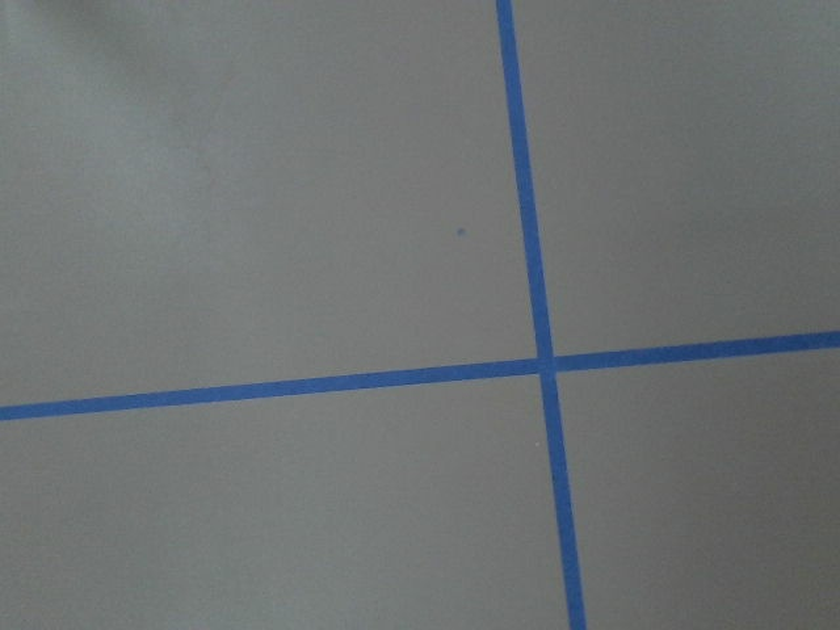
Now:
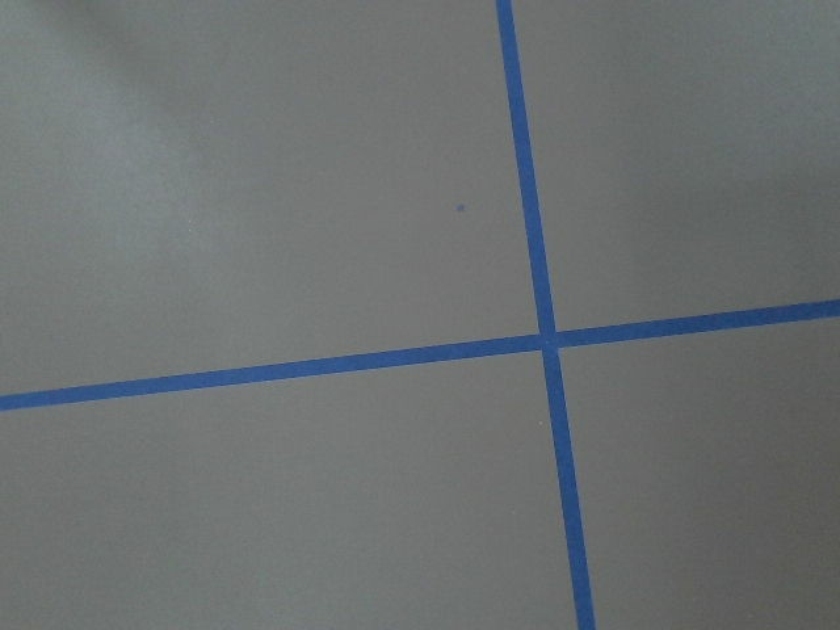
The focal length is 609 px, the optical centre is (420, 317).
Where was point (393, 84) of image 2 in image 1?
[396, 105]
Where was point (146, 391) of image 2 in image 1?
[161, 405]
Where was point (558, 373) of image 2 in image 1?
[555, 396]
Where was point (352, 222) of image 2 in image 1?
[356, 244]
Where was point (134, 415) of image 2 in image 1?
[150, 427]
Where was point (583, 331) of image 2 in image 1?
[580, 356]
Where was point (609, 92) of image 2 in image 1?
[613, 114]
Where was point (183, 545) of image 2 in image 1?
[198, 550]
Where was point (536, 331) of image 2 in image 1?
[534, 355]
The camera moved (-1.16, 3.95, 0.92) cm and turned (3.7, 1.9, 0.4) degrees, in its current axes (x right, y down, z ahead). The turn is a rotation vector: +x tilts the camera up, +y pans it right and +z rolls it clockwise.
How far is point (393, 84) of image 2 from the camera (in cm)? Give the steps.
In image 1: (396, 105)
Lens distortion: small
Corrected for the turn = (396, 105) rotated by (-3.7, -1.9, -0.4) degrees = (375, 148)
Disparity in y = 148 - 84 = 64 px
Pixels from centre = 148 - 317 = -169 px
Depth = (focal length * move down - pixels from centre * move ahead) / disparity = (609 * 3.95 - (-169) * 0.92) / 64 = (2405.55 - (-155.48)) / 64 = 2561.03 / 64 = 40.0 cm
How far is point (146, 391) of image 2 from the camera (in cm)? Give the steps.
In image 1: (161, 405)
Lens distortion: small
Corrected for the turn = (161, 405) rotated by (-3.7, -1.9, -0.4) degrees = (134, 449)
Disparity in y = 449 - 391 = 58 px
Pixels from centre = 449 - 317 = 132 px
Depth = (focal length * move down - pixels from centre * move ahead) / disparity = (609 * 3.95 - 132 * 0.92) / 58 = (2405.55 - 121.44) / 58 = 2284.11 / 58 = 39.4 cm
